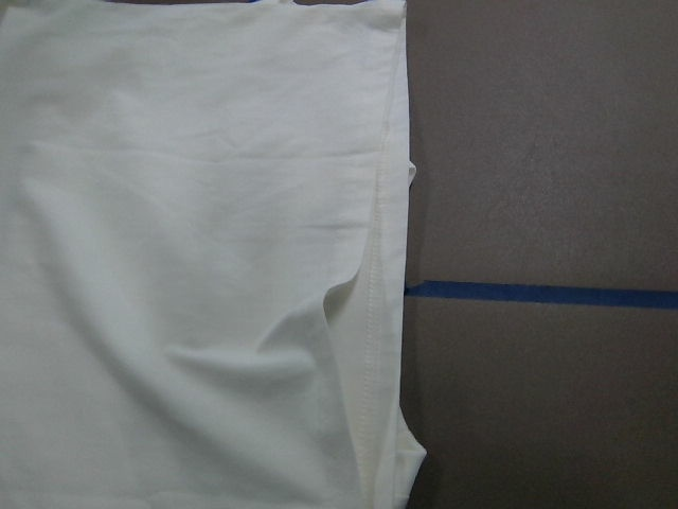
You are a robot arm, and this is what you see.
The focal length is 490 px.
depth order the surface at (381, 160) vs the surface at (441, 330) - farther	the surface at (381, 160)
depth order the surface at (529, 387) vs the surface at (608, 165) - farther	the surface at (608, 165)
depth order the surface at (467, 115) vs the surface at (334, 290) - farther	the surface at (467, 115)
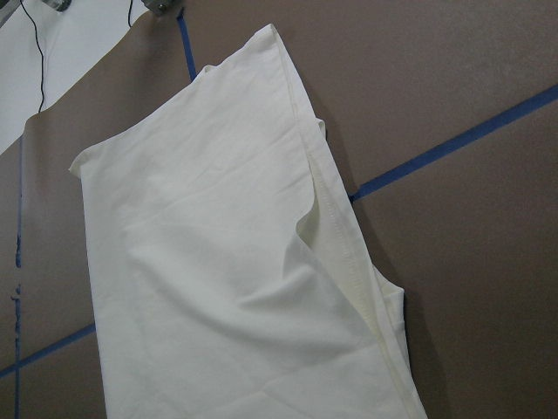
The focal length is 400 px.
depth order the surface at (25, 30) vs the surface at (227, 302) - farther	the surface at (25, 30)
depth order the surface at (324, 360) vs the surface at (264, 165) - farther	the surface at (264, 165)
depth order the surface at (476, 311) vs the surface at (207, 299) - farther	the surface at (207, 299)
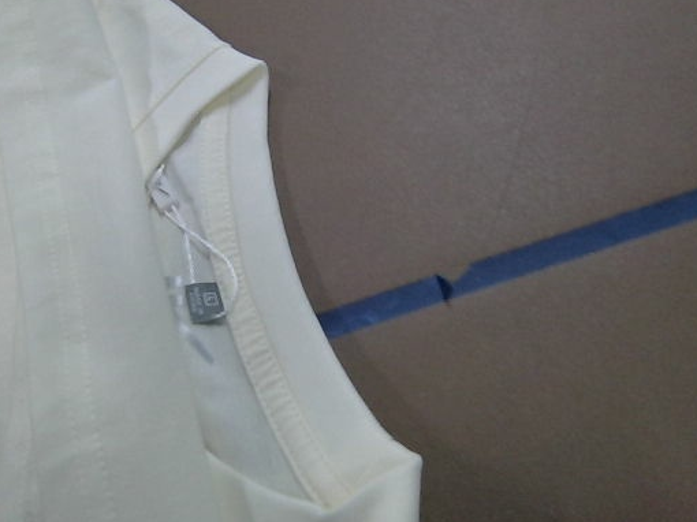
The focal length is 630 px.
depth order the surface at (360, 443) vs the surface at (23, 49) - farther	the surface at (23, 49)
